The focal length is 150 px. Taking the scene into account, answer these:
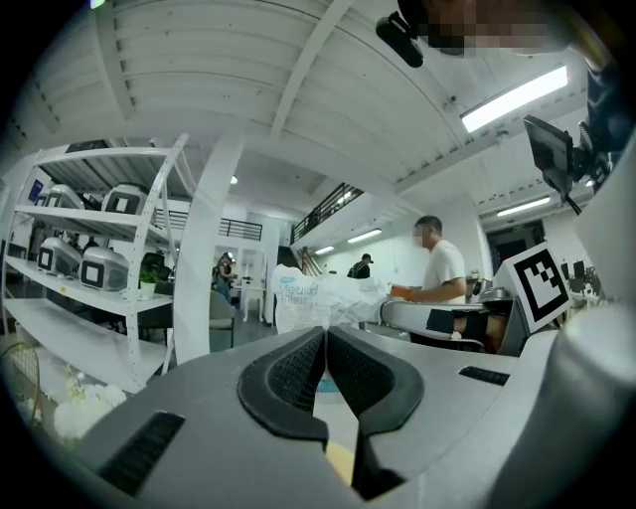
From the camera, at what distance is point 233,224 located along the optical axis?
5.894m

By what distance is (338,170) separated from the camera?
1763 mm

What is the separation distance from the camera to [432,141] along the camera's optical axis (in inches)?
51.95

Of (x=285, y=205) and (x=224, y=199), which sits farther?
(x=285, y=205)

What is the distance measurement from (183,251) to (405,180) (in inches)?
111.06

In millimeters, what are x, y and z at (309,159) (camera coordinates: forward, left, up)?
(1589, 139, 1104)

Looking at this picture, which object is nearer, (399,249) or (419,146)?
(419,146)

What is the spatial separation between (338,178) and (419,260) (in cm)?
243.3

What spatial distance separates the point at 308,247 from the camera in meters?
5.410

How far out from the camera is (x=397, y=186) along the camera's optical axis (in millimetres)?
2174

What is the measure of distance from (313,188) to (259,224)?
297.7cm

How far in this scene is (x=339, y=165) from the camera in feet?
5.779

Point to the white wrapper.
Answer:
(321, 298)

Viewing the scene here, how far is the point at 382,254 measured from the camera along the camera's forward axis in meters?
3.797

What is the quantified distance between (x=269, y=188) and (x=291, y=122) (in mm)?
5325

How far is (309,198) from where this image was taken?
689.6 cm

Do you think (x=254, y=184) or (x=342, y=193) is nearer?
(x=342, y=193)

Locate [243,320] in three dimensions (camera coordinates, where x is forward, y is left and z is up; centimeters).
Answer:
(286.3, 166.4, -144.3)
